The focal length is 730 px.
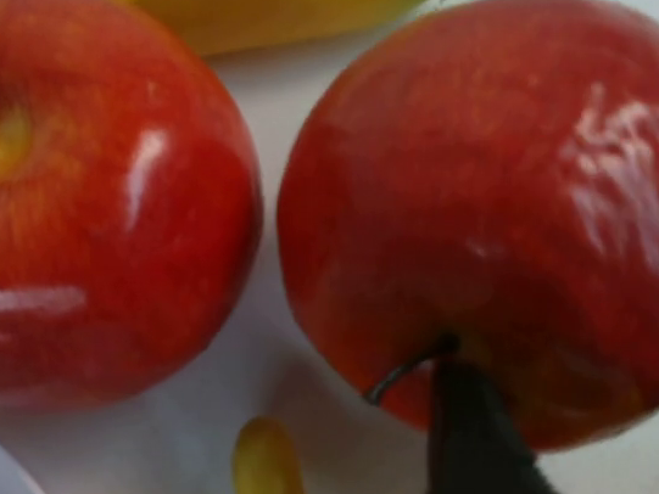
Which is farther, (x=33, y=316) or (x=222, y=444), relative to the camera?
(x=222, y=444)

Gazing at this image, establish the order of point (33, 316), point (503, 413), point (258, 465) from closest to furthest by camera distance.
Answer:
1. point (503, 413)
2. point (33, 316)
3. point (258, 465)

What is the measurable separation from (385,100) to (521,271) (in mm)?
32

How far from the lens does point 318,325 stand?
0.123m

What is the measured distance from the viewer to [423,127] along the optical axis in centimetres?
10.2

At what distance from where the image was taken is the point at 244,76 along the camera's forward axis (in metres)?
0.200

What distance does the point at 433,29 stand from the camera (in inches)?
4.36

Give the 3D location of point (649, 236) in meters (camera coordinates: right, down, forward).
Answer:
(0.041, -0.001, 0.095)

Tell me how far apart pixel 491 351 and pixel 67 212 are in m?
0.066

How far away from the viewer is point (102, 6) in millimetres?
129

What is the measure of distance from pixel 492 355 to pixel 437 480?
32mm

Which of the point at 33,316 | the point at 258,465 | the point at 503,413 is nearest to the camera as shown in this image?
the point at 503,413

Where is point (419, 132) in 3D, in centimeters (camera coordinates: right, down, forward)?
(1.2, -1.6, 10.2)

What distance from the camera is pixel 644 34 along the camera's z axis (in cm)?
10.4

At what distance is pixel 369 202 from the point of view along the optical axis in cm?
10.6

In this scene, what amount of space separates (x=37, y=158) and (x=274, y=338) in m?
0.080

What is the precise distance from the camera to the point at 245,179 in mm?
138

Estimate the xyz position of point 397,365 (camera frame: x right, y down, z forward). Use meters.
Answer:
(0.010, 0.018, 0.111)

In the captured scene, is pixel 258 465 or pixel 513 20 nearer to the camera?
pixel 513 20

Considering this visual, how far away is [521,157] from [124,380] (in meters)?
0.078

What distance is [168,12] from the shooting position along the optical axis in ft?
0.565

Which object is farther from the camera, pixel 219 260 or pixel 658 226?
pixel 219 260

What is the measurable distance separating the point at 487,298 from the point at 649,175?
0.026m
